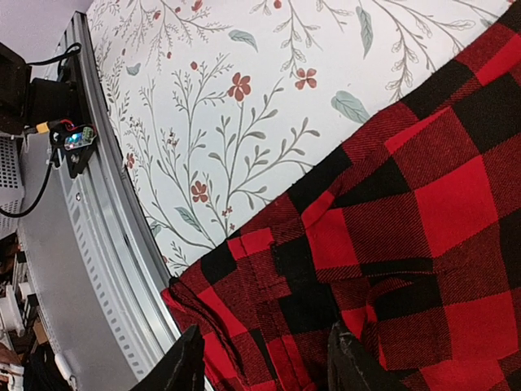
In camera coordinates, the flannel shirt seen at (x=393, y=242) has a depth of 12 cm.
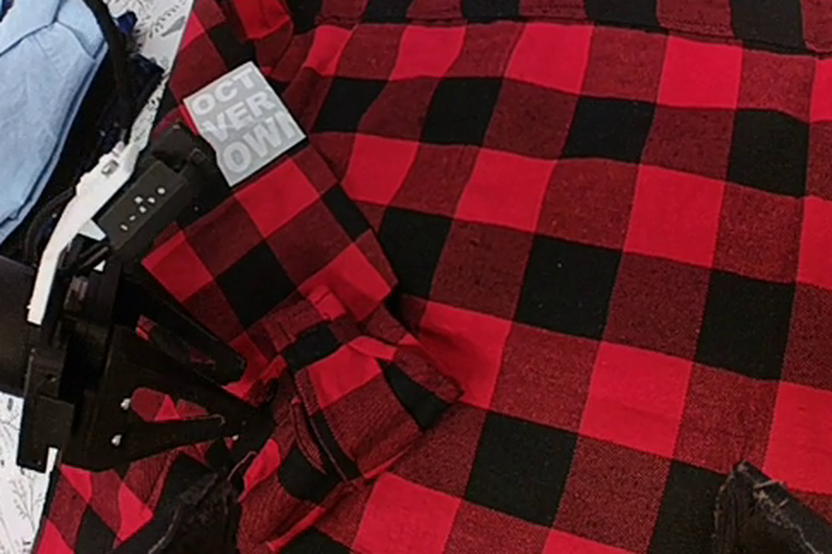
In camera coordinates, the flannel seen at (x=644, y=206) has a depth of 25 cm.
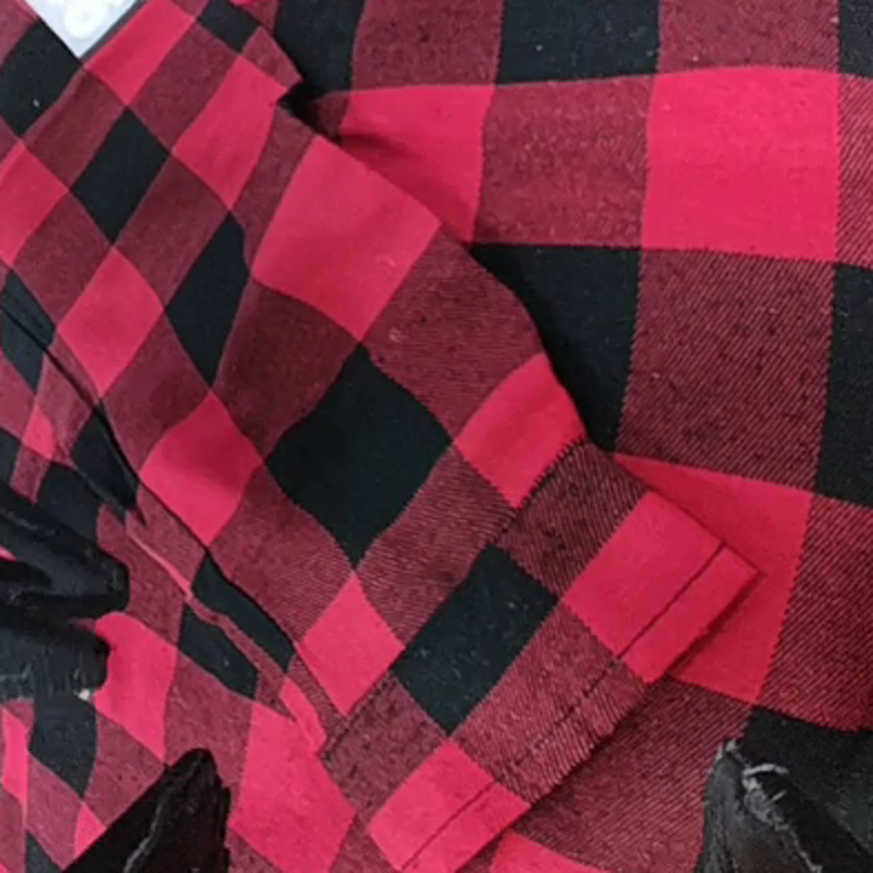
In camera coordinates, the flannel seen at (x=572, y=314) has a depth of 15 cm.
